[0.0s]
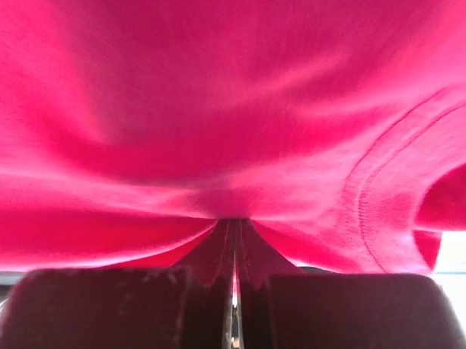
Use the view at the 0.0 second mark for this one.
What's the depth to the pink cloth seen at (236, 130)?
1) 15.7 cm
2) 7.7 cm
2
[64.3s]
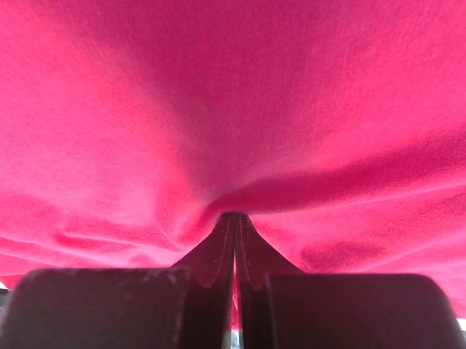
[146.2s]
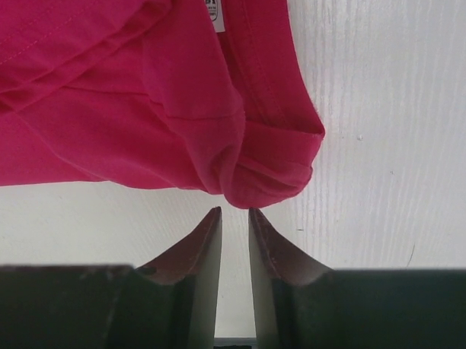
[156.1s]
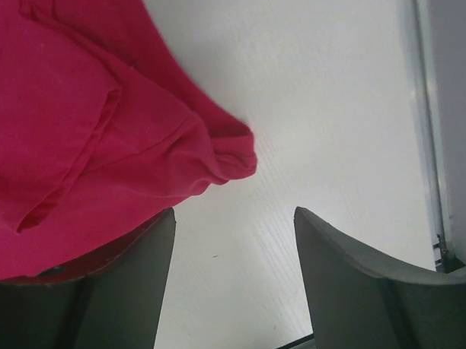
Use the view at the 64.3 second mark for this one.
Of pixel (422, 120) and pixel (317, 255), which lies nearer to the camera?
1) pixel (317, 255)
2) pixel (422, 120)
2
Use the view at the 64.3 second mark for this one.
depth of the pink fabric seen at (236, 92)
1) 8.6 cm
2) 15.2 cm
1
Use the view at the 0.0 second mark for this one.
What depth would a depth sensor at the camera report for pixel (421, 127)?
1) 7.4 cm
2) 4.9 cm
1
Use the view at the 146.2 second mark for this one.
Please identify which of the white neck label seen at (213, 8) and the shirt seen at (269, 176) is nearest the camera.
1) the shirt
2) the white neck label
2
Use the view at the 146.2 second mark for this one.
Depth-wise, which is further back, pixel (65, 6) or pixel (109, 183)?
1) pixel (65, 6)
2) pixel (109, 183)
2
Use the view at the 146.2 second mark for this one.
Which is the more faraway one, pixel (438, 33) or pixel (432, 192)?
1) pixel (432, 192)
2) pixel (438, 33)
1
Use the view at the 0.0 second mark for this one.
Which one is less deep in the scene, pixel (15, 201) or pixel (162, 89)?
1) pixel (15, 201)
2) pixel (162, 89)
2
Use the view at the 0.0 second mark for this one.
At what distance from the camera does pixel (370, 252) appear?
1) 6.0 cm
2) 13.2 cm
2
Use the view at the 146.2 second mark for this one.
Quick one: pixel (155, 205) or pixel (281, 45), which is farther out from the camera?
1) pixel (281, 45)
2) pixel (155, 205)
2
